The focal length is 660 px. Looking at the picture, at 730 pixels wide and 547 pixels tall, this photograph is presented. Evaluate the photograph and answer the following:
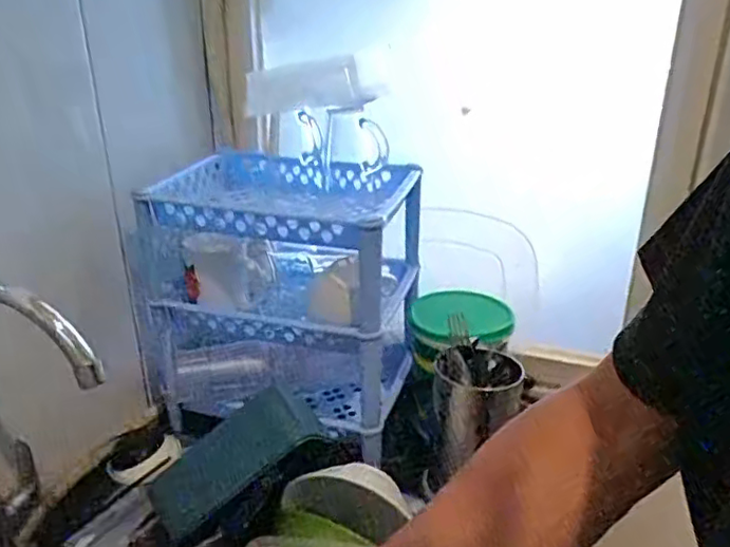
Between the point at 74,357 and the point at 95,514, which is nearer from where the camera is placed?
the point at 74,357

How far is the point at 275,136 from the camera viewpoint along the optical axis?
805 mm

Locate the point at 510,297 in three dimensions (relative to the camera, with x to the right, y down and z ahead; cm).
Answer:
(19.5, 3.2, 87.8)

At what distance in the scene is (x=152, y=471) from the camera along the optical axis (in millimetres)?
796

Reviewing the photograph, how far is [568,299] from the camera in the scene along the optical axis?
34.86 inches

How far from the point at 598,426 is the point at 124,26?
540 mm

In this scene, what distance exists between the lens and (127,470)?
0.78m

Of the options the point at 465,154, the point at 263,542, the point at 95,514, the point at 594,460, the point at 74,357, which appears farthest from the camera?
the point at 465,154

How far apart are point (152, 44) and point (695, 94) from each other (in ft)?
1.96

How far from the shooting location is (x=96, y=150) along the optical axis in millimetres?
1032

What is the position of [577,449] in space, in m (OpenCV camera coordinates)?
(0.120, 0.100, 0.373)

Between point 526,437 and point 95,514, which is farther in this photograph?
point 95,514

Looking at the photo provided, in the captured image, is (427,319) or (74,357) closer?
(74,357)

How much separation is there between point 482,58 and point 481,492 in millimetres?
577

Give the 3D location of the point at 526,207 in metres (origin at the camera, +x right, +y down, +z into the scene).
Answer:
(0.215, -0.088, 0.875)

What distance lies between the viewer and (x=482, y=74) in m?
0.81

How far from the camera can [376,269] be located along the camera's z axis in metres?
0.73

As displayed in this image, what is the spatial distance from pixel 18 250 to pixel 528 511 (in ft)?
3.40

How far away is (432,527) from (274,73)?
0.55 m

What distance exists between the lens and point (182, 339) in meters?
0.79

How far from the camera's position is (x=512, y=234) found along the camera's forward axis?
2.867ft

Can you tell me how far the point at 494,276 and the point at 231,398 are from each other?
0.38 m

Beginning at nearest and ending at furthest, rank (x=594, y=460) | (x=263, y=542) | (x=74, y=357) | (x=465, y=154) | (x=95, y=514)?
(x=594, y=460) < (x=74, y=357) < (x=263, y=542) < (x=95, y=514) < (x=465, y=154)
